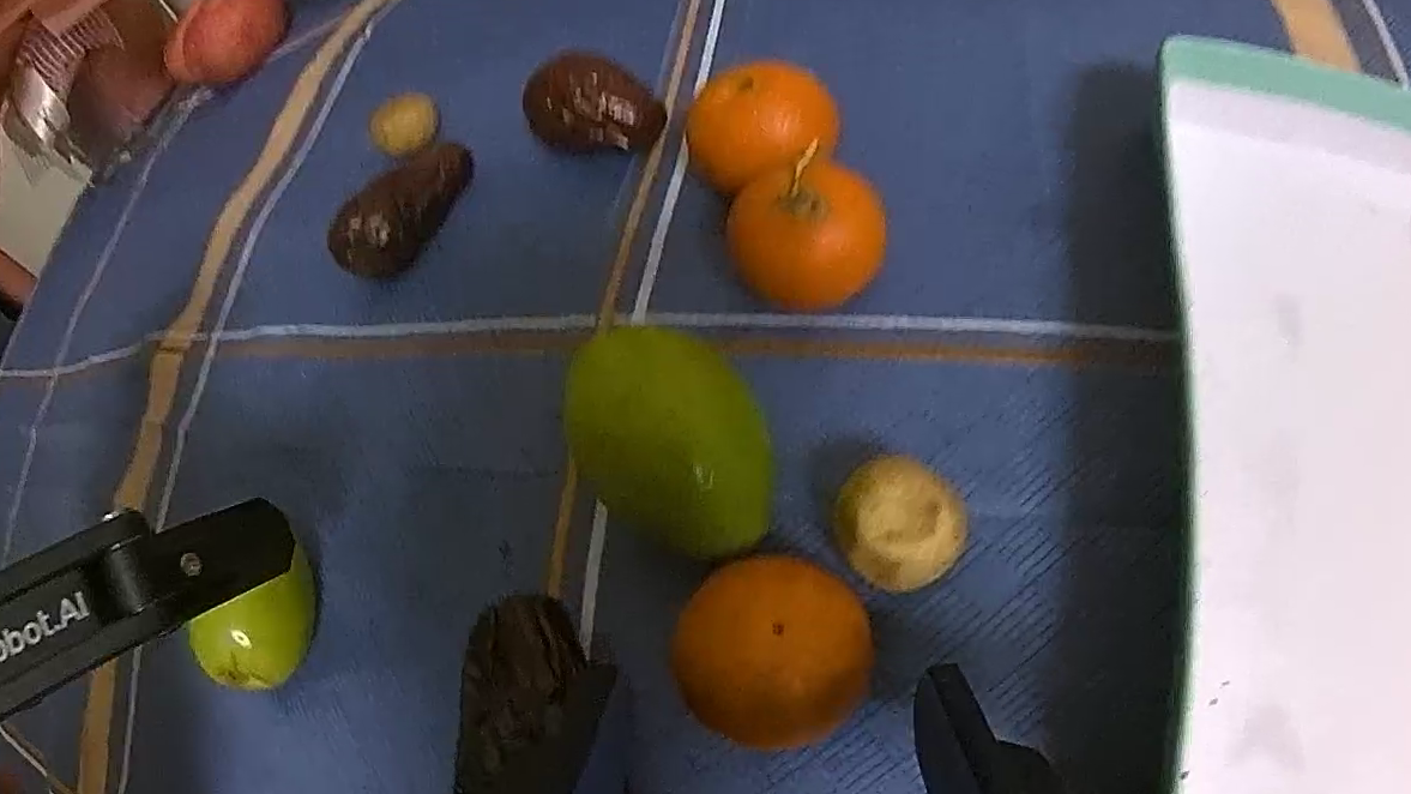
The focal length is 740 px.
**Question:** Would 'it's to the right of the orange at 773,649' be a correct hint for locating the dark fruit at 514,653 in this photo?
**Answer:** no

**Question:** A robot computes the horizontal offset from the dark fruit at 514,653 to the pale round fruit at 900,522 in image pixels, with x increasing rightward. Is that offset positive or negative?
**Answer:** positive

